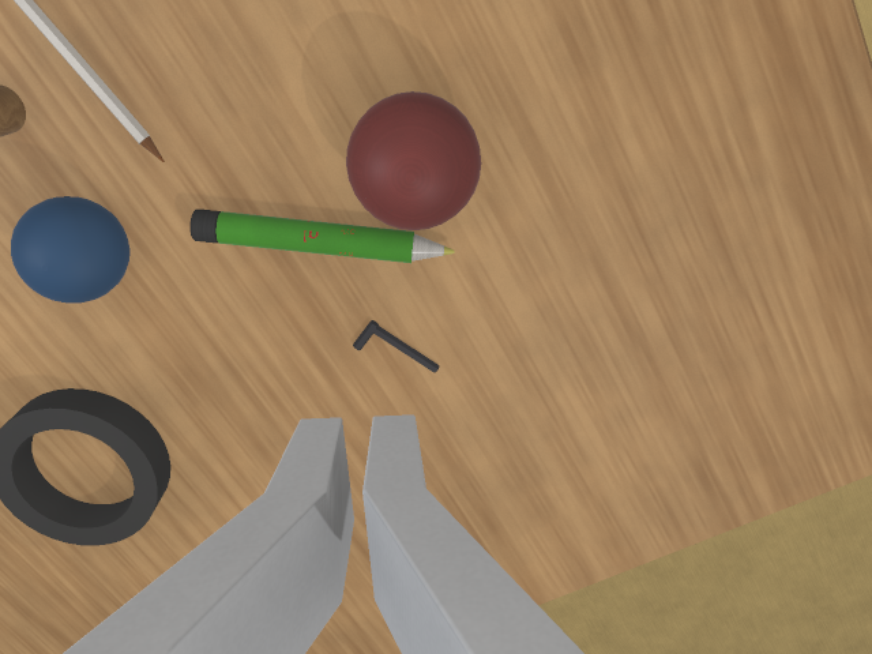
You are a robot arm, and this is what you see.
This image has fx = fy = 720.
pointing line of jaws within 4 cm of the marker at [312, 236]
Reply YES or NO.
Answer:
NO
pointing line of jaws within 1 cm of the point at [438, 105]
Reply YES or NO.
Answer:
NO
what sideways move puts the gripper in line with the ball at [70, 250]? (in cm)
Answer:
Roughly 17.0 cm to the left.
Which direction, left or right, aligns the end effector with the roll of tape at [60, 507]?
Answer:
Going by the photo, left.
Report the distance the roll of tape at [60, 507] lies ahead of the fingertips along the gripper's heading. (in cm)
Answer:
I'd say 27.9 cm.
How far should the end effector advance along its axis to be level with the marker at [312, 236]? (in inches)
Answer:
I'd say 10.8 in.
